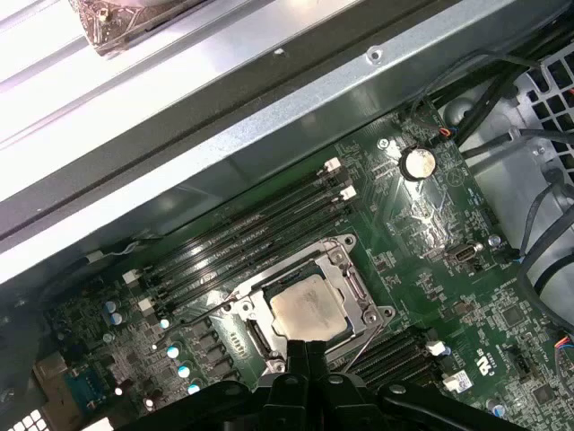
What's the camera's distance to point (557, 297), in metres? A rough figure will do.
about 0.25 m
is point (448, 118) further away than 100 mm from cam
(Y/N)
Y
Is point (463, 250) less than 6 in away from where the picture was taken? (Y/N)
N
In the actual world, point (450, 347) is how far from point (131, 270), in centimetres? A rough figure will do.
about 22 cm
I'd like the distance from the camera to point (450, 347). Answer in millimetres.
about 242 mm
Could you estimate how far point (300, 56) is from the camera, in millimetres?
about 92 mm
